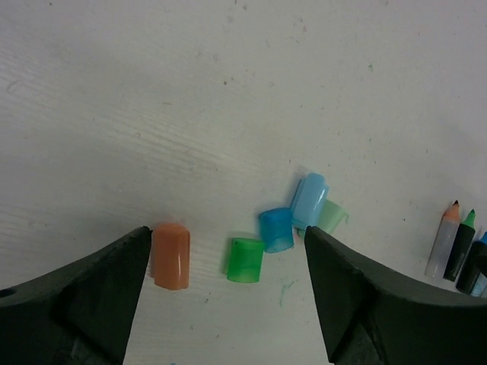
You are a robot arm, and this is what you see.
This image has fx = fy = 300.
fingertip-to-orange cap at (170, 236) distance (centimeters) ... 6
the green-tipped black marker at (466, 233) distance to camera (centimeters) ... 38
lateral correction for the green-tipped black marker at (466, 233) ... right
